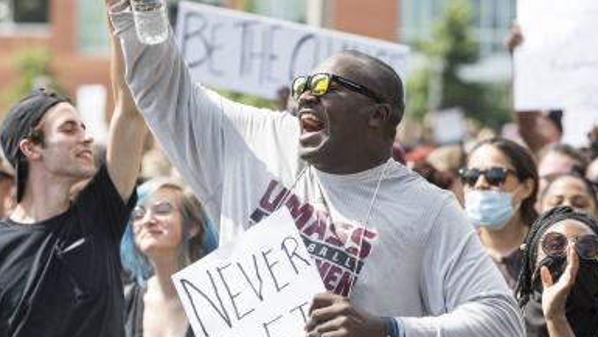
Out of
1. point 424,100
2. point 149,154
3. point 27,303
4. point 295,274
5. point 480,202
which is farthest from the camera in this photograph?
point 424,100

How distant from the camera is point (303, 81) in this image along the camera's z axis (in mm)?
4513

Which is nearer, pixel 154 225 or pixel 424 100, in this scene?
pixel 154 225

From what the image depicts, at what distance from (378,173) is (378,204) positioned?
0.09 meters

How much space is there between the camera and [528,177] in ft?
22.9

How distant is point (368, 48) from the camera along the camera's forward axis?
9.46 metres

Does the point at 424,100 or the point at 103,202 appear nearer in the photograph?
the point at 103,202

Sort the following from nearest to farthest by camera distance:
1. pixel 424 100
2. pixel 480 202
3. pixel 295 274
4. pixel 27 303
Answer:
pixel 295 274, pixel 27 303, pixel 480 202, pixel 424 100

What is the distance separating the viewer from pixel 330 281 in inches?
175

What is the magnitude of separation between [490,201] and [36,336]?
204 centimetres

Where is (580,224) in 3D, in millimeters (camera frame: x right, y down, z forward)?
(855, 170, 5343)

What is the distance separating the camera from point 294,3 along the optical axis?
57.5 m

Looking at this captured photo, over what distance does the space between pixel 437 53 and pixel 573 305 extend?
43458mm

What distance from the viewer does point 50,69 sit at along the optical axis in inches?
2358

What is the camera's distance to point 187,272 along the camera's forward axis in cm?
456

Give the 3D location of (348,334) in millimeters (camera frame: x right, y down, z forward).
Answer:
(120, 399, 4236)

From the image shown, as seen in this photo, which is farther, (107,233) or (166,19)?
(107,233)

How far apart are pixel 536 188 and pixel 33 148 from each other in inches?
85.4

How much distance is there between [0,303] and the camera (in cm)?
557

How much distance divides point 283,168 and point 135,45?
51cm

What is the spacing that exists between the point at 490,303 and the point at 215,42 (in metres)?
5.41

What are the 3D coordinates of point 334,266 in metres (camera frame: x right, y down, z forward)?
(0.09, 0.25, 4.45)

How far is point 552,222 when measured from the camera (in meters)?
5.39
